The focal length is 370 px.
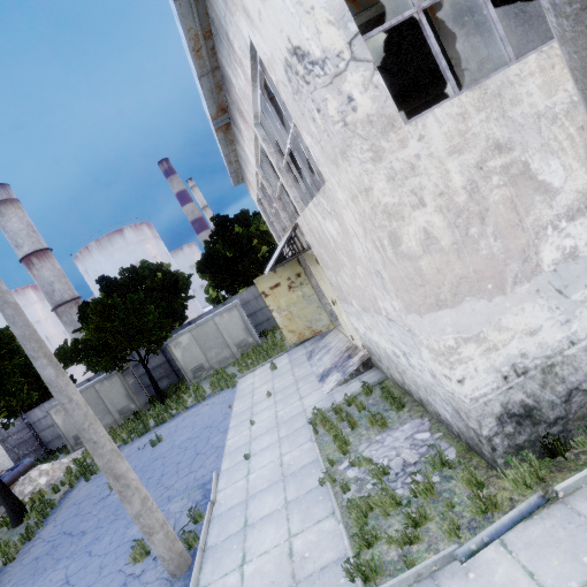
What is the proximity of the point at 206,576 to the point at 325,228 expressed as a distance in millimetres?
7450

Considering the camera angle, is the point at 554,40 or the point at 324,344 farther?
the point at 324,344

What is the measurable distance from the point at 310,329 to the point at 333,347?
283cm

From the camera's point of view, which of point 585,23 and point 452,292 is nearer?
point 585,23

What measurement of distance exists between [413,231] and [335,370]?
8745mm

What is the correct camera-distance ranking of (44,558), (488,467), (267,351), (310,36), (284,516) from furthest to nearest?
(267,351)
(44,558)
(284,516)
(488,467)
(310,36)

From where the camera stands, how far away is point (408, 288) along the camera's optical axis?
17.4 feet

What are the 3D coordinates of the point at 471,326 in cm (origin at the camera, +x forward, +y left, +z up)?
(543, -259, -49)

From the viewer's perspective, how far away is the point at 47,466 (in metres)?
20.3

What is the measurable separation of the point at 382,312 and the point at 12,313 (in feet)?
23.3

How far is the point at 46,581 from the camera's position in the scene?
9.83m

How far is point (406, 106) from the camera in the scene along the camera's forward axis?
804 inches

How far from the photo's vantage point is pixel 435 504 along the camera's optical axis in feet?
19.3

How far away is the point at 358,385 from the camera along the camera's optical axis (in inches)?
452

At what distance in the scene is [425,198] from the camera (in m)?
5.24

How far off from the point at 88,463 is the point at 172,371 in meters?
10.2

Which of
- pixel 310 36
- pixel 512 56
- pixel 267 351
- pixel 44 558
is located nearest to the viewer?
pixel 310 36

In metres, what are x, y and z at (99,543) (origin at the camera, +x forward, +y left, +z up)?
(10.34, 5.63, -7.27)

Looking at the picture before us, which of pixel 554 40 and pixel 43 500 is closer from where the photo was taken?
pixel 554 40

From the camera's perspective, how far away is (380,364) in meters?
10.9

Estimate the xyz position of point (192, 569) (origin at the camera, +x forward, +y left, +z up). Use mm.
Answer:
(7325, 2063, -5648)

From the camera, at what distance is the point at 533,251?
17.8 ft

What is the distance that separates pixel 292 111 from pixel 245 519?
8.24 meters
